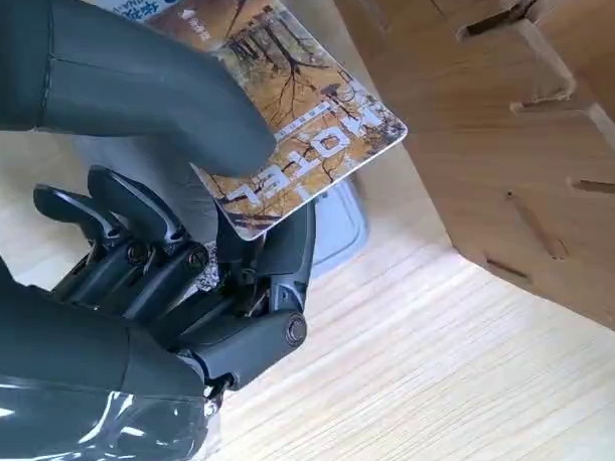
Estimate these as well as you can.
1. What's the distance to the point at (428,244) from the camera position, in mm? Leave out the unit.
221
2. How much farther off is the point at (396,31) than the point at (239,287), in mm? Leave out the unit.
29
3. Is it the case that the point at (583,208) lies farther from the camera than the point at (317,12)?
No
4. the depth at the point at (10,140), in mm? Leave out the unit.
165
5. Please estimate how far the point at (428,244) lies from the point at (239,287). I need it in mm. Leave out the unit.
122
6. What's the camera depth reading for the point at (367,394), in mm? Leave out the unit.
232
